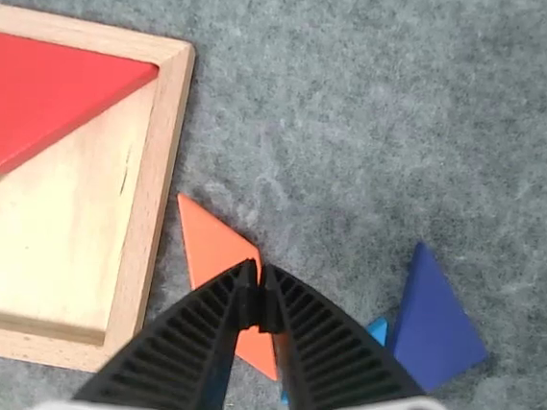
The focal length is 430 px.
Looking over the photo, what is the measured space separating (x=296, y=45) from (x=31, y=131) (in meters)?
0.101

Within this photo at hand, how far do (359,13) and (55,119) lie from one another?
0.119 metres

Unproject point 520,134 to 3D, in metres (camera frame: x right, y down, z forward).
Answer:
(0.097, -0.027, 0.166)

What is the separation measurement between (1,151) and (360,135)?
0.129 meters

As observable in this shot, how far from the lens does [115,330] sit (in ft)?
0.511

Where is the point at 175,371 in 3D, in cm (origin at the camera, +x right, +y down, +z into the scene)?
(-2.0, 3.3, 8.8)

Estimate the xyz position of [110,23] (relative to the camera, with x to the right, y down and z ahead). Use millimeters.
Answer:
(-62, -69, 168)

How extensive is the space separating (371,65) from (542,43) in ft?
0.226

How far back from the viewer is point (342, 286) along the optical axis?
0.165 meters

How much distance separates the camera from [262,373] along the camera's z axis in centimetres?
16.4

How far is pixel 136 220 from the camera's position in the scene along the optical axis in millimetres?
156

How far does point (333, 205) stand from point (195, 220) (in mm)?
52

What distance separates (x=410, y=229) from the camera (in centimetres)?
16.5

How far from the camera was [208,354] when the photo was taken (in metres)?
0.093

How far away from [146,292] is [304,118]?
3.43 inches

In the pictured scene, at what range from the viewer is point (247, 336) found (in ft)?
0.509

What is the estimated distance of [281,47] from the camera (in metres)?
0.168

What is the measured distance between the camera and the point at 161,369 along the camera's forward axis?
0.088m
